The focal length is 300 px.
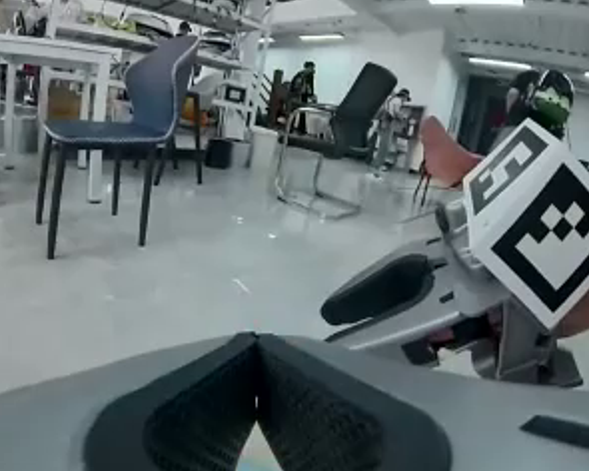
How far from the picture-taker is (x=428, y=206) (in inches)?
117.97

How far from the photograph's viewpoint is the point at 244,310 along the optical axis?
909mm

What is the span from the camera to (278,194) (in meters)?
2.131

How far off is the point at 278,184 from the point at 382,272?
1948 mm

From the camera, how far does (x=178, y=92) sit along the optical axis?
2.919 feet

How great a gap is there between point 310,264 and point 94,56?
134.2cm

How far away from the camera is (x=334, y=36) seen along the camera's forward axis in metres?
5.005

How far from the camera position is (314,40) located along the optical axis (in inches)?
204.33

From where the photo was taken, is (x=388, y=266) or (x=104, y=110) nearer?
(x=388, y=266)

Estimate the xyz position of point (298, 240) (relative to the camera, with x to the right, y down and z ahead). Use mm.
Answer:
(21, 26, 1517)

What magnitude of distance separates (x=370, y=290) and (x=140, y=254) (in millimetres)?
1008

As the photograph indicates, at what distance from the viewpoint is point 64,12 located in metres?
1.401

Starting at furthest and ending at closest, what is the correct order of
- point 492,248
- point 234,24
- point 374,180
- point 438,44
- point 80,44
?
point 438,44 → point 374,180 → point 234,24 → point 80,44 → point 492,248

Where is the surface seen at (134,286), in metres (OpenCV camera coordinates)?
(-0.487, 0.170, 0.860)

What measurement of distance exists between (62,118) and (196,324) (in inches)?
78.89

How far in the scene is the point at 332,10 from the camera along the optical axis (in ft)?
14.948

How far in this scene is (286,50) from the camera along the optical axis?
5410 millimetres

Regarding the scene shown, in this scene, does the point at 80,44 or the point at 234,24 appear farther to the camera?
the point at 234,24

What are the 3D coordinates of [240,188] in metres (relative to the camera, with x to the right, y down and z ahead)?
(-0.397, -0.345, 2.186)

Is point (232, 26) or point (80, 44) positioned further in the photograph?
point (232, 26)

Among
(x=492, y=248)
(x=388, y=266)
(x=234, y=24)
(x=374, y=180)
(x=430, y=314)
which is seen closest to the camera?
(x=492, y=248)

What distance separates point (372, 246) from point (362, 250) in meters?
0.112

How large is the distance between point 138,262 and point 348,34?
5818 millimetres
